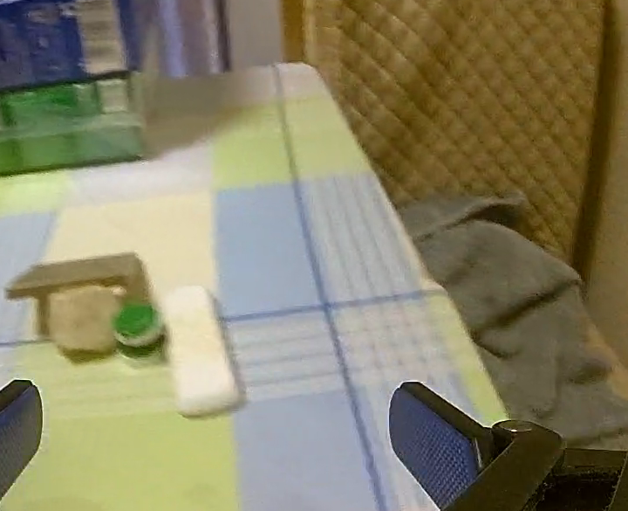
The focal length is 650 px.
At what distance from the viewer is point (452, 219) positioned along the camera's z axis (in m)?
0.822

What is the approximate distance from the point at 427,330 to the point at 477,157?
18.95 inches

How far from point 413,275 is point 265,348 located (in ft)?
0.427

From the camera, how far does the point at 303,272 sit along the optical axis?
1.628ft

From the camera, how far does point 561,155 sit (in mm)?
887

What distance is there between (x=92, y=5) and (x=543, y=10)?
568mm

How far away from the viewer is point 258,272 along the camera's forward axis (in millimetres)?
497

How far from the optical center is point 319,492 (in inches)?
13.48

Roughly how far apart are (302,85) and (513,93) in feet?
0.949

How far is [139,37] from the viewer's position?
56.7cm

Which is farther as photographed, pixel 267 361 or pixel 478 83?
pixel 478 83

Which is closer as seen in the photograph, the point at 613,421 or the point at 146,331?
the point at 146,331

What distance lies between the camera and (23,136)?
1.947ft

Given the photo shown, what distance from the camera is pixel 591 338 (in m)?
0.825

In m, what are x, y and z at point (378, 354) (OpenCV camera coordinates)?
(0.043, 0.065, 0.426)

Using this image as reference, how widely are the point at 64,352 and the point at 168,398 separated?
0.298 ft

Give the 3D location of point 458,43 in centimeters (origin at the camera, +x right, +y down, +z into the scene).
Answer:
(18.8, -26.3, 78.1)

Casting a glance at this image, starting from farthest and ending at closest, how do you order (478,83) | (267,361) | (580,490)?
(478,83) > (267,361) > (580,490)

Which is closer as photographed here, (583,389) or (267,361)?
(267,361)

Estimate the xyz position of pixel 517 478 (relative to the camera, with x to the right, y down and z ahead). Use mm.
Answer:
(28, 30, 81)

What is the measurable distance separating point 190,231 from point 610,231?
0.727 meters

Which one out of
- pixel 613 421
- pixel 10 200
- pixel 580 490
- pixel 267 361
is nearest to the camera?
pixel 580 490

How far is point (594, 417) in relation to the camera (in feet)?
2.355
